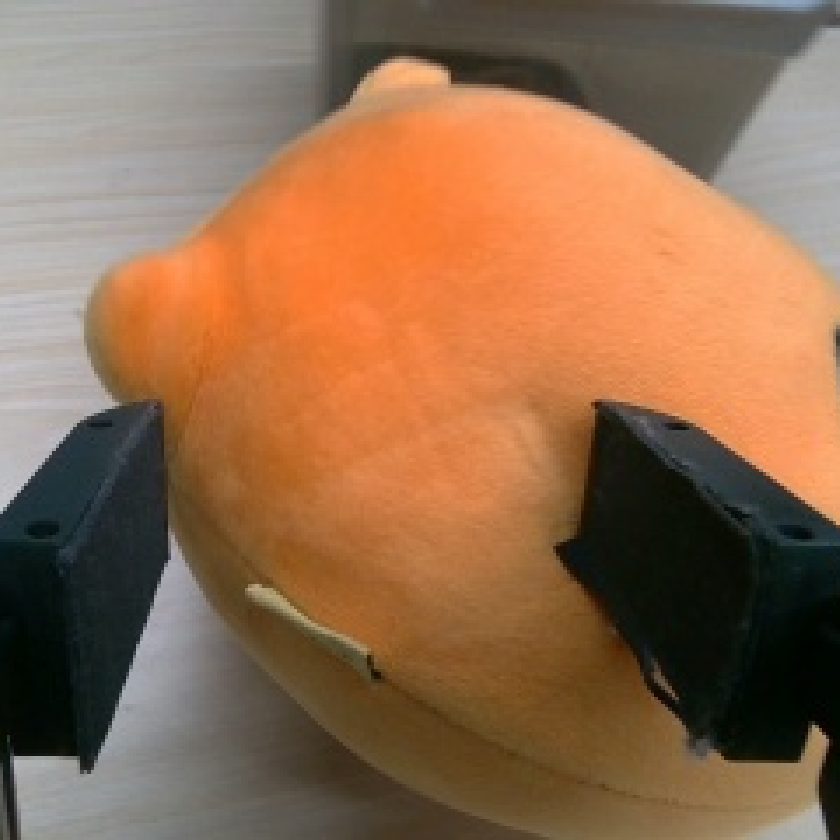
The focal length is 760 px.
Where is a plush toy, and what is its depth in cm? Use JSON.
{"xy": [467, 271], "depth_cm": 11.7}
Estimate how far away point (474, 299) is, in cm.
11.1
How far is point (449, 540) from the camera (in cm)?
9.9
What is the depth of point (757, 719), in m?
0.069
